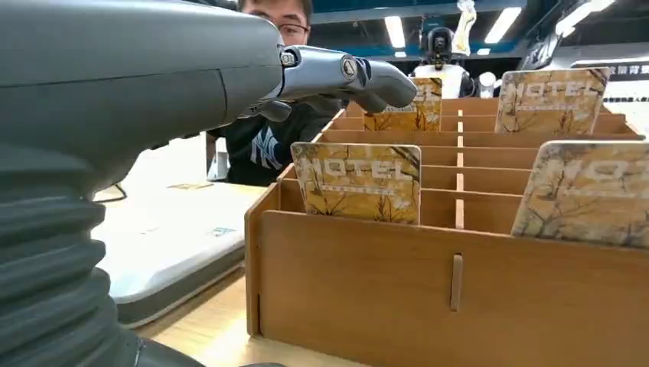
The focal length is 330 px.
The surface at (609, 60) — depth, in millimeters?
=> approx. 3343mm
